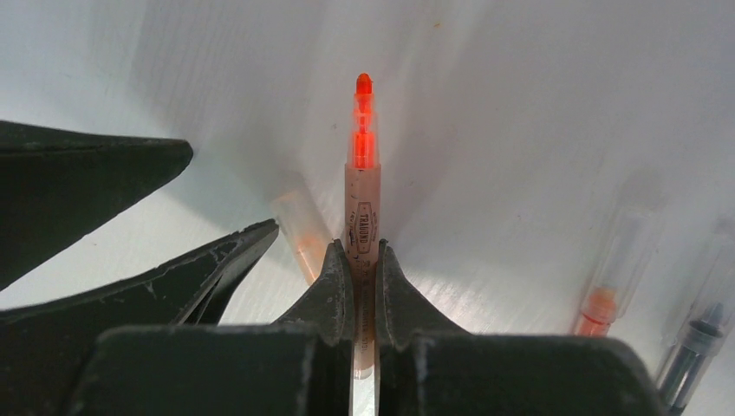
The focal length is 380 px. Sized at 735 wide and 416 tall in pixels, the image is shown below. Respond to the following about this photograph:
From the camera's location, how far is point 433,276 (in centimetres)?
15.0

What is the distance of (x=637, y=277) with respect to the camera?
131 mm

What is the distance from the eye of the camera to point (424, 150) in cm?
13.6

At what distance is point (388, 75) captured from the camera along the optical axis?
13.1 cm

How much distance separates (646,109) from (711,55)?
0.020 meters

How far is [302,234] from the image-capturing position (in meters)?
0.158

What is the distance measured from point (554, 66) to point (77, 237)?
17.4 cm

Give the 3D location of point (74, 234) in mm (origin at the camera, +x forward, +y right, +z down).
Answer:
(130, -104, 9)

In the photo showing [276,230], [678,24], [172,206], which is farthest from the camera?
[172,206]

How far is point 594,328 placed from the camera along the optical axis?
0.136 metres

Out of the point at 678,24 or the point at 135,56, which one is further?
the point at 135,56

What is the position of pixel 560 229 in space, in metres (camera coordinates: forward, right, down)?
(0.133, 0.068, 0.008)

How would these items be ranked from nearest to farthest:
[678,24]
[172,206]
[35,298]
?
1. [678,24]
2. [172,206]
3. [35,298]

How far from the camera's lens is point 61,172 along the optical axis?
0.110 m

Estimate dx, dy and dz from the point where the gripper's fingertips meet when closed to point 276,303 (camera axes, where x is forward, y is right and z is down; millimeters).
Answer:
(23, -42, 27)

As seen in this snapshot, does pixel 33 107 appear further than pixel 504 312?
Yes

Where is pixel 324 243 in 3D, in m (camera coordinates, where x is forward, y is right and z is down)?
(0.157, -0.019, 0.015)

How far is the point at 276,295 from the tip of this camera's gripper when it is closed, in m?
0.052

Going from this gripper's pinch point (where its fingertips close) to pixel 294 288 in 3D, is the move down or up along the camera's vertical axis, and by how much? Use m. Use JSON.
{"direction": "down", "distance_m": 0.019}

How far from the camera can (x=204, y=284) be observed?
0.333 feet

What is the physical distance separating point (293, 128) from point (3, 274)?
0.341 ft

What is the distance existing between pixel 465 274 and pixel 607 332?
0.182 ft

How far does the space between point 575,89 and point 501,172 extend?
0.113 ft

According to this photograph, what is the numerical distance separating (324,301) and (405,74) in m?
0.083

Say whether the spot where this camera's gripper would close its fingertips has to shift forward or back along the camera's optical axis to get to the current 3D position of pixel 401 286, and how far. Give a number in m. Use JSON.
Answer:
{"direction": "back", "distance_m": 0.051}

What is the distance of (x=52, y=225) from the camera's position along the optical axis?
0.392 ft

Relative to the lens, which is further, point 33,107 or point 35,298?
point 35,298
